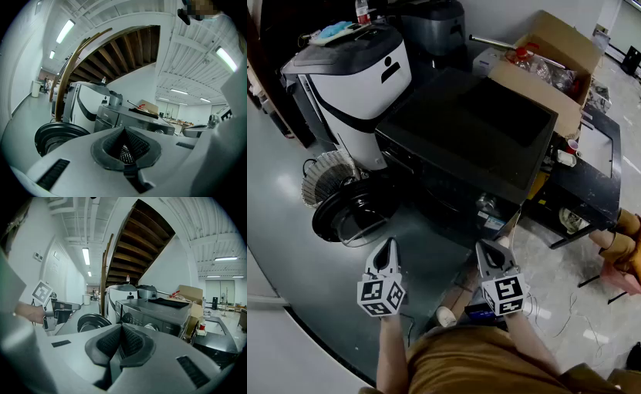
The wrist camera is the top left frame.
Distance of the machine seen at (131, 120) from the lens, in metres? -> About 0.357 metres
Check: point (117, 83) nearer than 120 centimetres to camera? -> No
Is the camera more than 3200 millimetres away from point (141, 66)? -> No
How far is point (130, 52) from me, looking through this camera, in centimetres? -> About 117.0 centimetres
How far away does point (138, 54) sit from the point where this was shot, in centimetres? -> About 130.7 centimetres
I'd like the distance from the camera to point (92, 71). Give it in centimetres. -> About 138.7 centimetres
